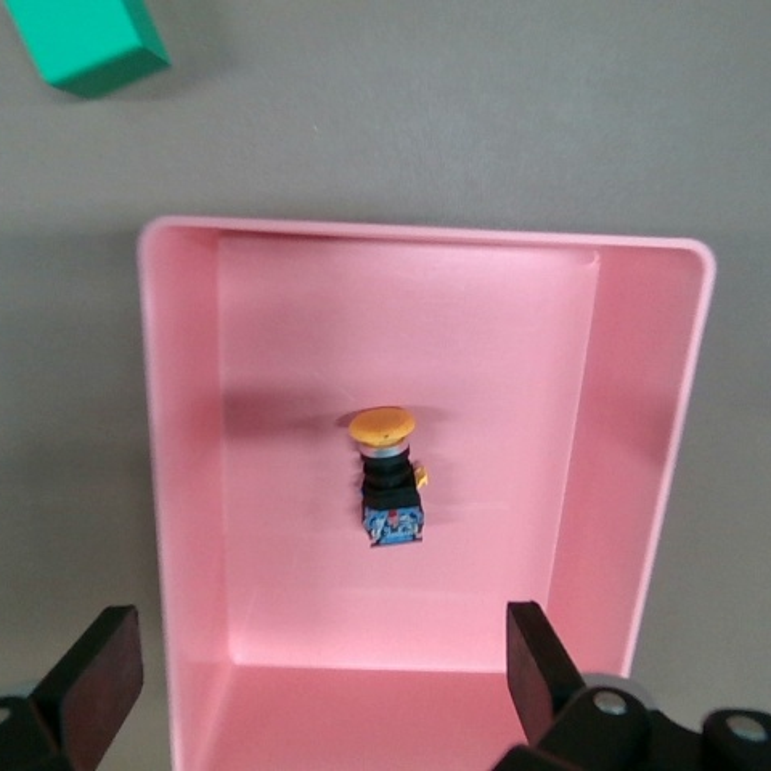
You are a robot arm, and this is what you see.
how much to move the arm left or right and up or down so it lines up with the green cube
Answer:
Adjust 11.6 cm left and 20.4 cm up.
